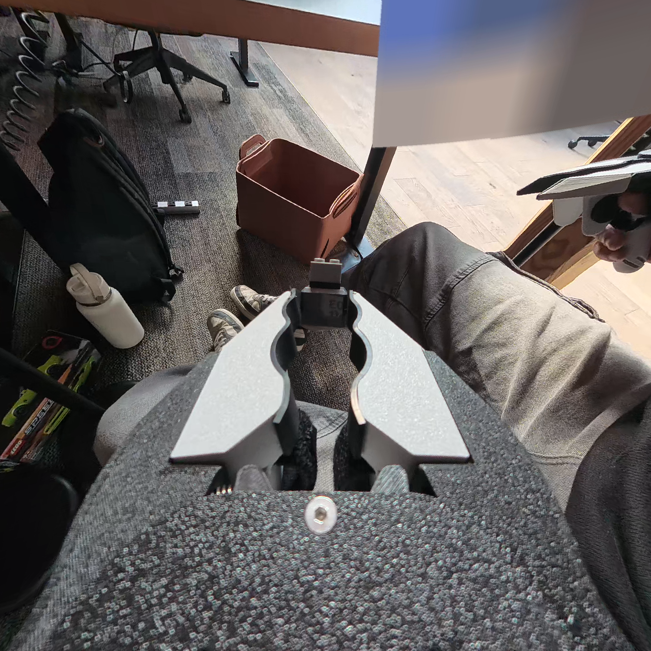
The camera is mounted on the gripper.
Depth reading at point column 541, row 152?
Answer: Roughly 236.5 centimetres
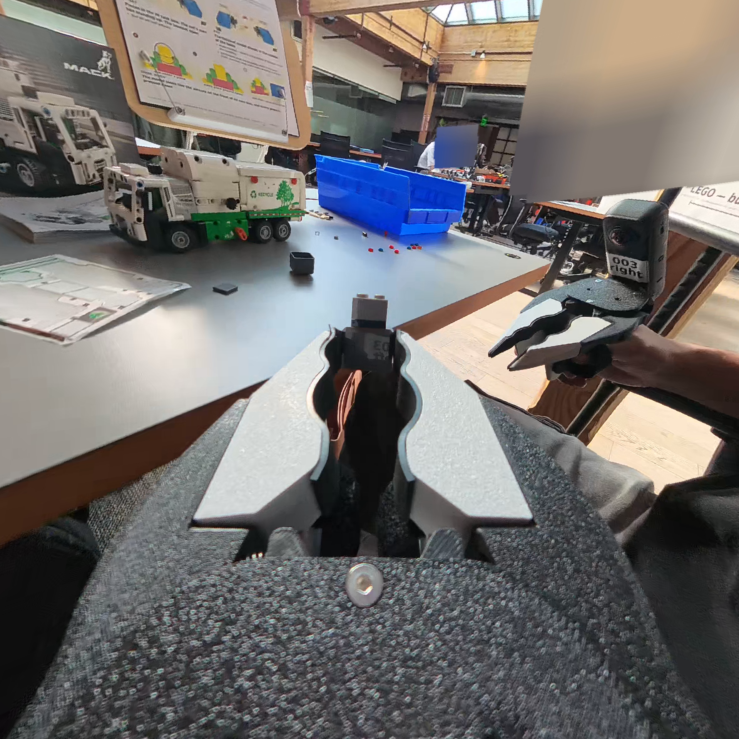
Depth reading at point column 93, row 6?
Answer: Roughly 427.5 centimetres
